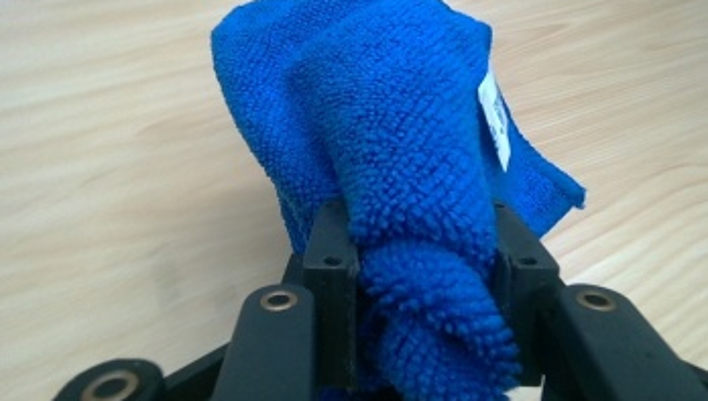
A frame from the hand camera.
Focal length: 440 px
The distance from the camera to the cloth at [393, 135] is 9.2 cm.
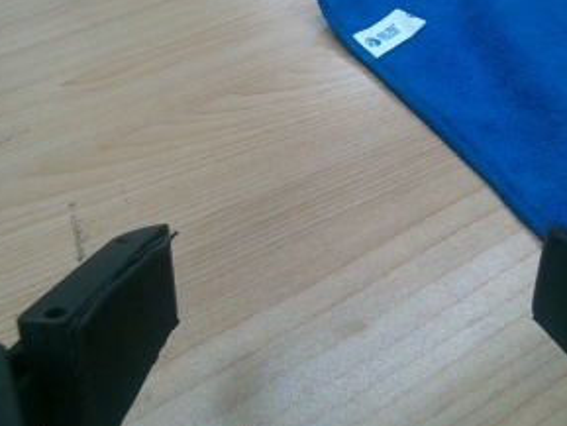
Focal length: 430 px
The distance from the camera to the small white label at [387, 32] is 21.4 cm.
